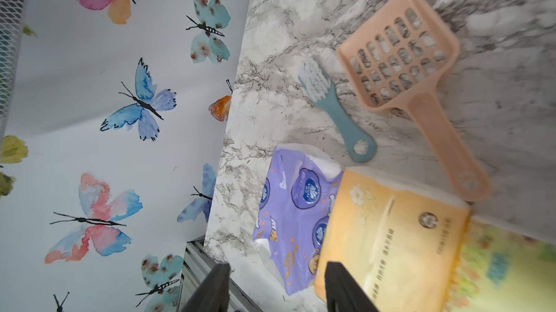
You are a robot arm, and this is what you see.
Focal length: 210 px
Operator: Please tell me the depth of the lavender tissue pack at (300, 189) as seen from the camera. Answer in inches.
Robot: Roughly 9.3 in.
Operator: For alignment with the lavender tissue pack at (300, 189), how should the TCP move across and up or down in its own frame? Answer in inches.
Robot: 1.2 in right, 1.8 in down.
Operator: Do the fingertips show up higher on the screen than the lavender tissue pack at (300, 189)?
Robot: No.
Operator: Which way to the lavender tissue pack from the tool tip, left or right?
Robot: Right.
